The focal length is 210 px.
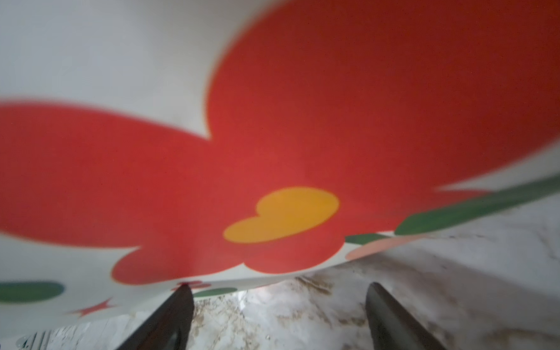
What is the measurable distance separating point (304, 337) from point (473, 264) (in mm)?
105

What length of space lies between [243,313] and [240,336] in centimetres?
1.4

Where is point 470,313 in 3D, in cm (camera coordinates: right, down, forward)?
(9.1, 6.2, 10.2)

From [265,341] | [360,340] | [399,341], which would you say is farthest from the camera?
[265,341]

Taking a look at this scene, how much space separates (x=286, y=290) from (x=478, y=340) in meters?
0.110

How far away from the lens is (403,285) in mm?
123

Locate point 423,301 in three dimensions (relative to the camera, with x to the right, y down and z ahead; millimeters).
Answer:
(77, 64, 114)

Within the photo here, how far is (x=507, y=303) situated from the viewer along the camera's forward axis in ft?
0.317

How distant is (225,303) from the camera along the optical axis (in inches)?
7.44

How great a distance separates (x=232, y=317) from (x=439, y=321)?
0.145 m

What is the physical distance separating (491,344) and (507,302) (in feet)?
0.063

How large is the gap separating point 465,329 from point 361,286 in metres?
0.050

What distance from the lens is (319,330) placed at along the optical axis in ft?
0.440

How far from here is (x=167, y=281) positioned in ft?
0.307

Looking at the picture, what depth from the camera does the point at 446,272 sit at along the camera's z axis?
4.54 inches

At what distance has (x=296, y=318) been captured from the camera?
147 mm

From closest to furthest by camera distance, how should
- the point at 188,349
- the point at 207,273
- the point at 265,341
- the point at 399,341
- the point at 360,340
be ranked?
the point at 399,341 < the point at 207,273 < the point at 360,340 < the point at 265,341 < the point at 188,349

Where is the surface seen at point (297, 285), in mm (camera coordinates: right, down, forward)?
(13, 78, 160)

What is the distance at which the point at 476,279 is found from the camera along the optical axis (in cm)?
10.7

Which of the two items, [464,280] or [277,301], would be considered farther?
[277,301]

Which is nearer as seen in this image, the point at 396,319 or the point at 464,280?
the point at 396,319

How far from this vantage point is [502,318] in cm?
9.5

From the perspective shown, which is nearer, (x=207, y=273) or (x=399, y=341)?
(x=399, y=341)
